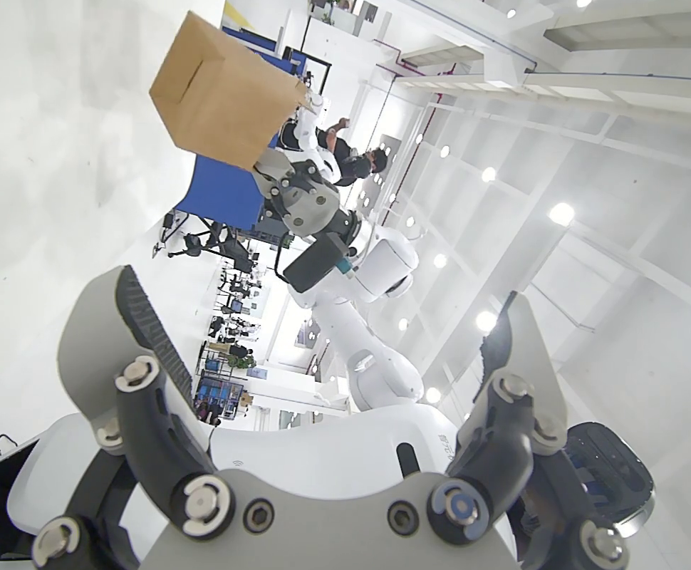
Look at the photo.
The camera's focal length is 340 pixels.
What is the distance between the camera and the carton @ (220, 100)? 0.28 m
Could you estimate how far the spot at (77, 182) is from the camera? 0.28 m
Looking from the camera, how much further away is the spot at (236, 281) than the spot at (646, 264)? 2.44 m
Please compute the straight-line distance between the carton @ (220, 100) and the spot at (112, 224). 0.21 m
Please compute the straight-line distance between the spot at (236, 281) and the spot at (615, 402). 5.93 m
Depth reading at the spot at (629, 311)? 4.06 m
Report the depth value at the spot at (297, 287). 0.35 m
What is the distance between the camera and the spot at (615, 402)? 3.91 m
